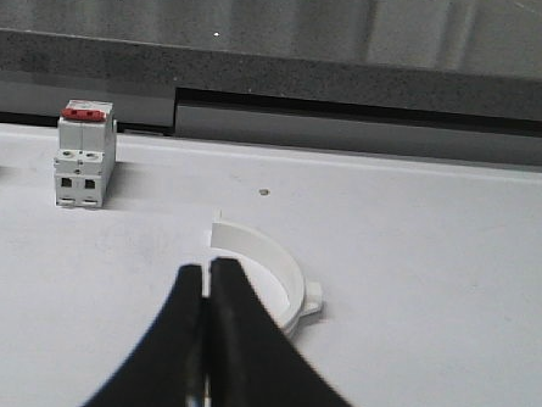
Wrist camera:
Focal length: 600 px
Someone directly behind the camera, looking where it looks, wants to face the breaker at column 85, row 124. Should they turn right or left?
left
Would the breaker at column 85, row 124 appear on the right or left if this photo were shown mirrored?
right
